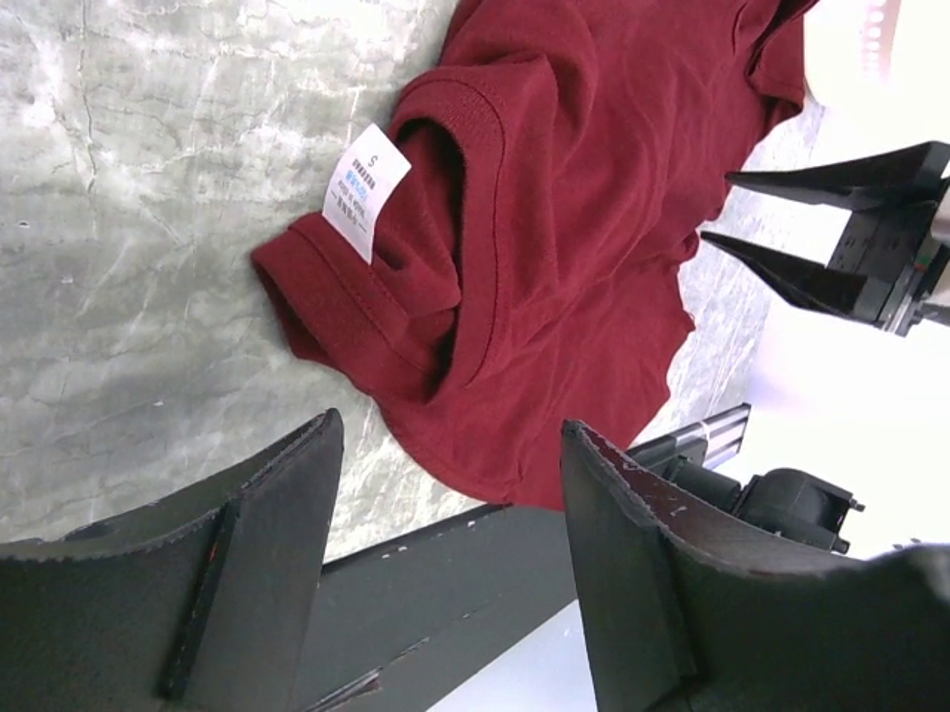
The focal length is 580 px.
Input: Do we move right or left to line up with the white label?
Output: Left.
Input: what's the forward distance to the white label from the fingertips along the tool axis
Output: 6.1 cm.
